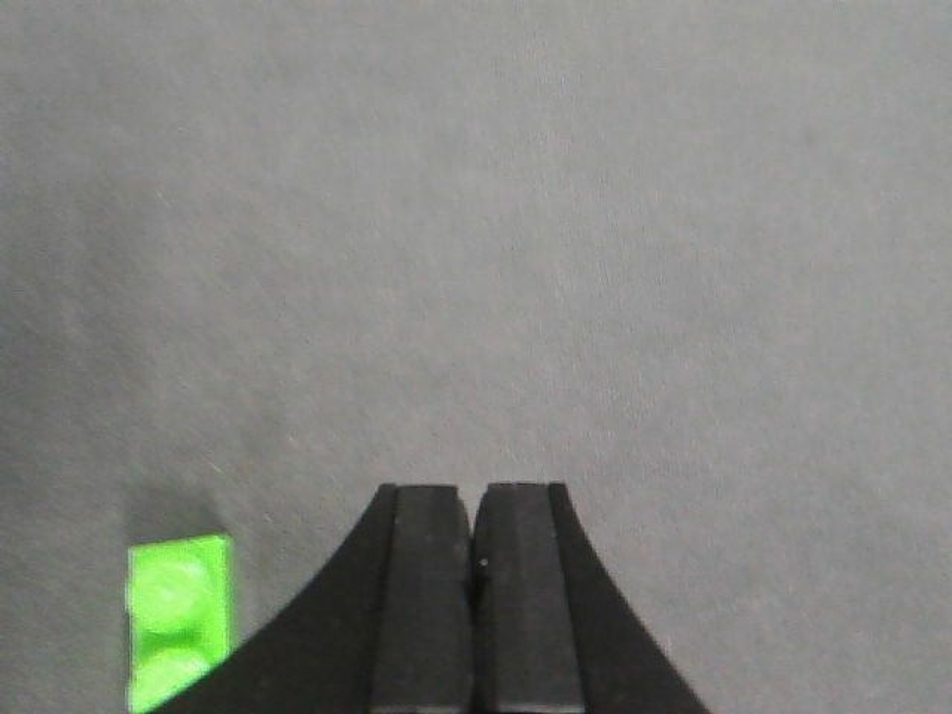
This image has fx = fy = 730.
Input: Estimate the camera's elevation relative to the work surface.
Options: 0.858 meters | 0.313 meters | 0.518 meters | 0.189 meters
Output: 0.313 meters
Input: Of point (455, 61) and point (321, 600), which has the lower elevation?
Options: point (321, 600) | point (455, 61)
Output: point (455, 61)
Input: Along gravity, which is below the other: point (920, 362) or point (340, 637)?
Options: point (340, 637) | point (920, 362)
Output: point (920, 362)
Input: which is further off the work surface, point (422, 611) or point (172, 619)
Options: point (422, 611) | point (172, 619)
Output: point (422, 611)
